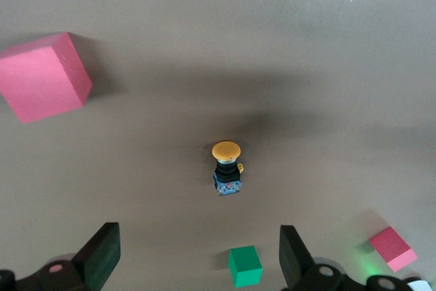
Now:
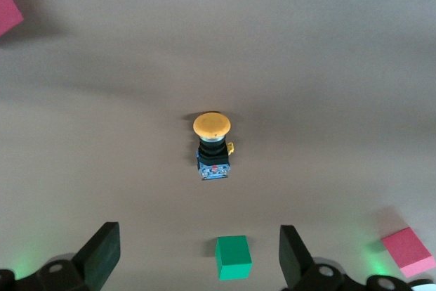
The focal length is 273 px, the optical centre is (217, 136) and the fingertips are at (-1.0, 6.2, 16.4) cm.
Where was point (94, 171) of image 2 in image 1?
[129, 194]
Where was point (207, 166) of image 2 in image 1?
[223, 183]
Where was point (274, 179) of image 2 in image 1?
[275, 191]
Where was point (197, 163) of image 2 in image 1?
[214, 182]
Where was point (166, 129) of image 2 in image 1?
[190, 156]
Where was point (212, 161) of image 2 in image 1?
[227, 179]
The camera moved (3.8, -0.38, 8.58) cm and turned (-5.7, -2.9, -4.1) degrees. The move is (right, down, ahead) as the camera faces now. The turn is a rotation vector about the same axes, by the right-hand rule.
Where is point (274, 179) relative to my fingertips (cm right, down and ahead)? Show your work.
Same point in image 1: (275, 191)
Lens distortion: small, but the shift is too small to rely on once the turn is undone
Depth by eye ≈ 38.1 cm
Right of the camera = (x - centre x) * depth / focal length = (274 - 217) * 38.1 / 273 = 8.0 cm
Down from the camera = (y - centre y) * depth / focal length = (179 - 136) * 38.1 / 273 = 6.0 cm
From the fingertips = (right, down, depth) - fingertips = (8.0, 6.0, 38.1) - (-1.0, 6.2, 16.4) = (9.0, -0.2, 21.7) cm
Between the fingers? no
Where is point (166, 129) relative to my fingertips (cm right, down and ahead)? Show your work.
Same point in image 1: (190, 156)
Lens distortion: small
Without the rotation = (190, 156) rotated by (5.7, 2.9, 4.1) degrees = (204, 127)
Shift in x = 204 - 166 = 38 px
Pixels from centre = 204 - 217 = -13 px
Depth = (focal length * move right - pixels from centre * move ahead) / shift = (273 * 3.8 - (-13) * 8.58) / 38 = (1037.4 - (-111.54)) / 38 = 1148.94 / 38 = 30.2 cm
Right of the camera = (x - centre x) * depth / focal length = (166 - 217) * 30.2 / 273 = -5.6 cm
Down from the camera = (y - centre y) * depth / focal length = (129 - 136) * 30.2 / 273 = -0.8 cm
From the fingertips = (right, down, depth) - fingertips = (-5.6, -0.8, 30.2) - (-1.0, 6.2, 16.4) = (-4.6, -7.0, 13.8) cm
Between the fingers? no
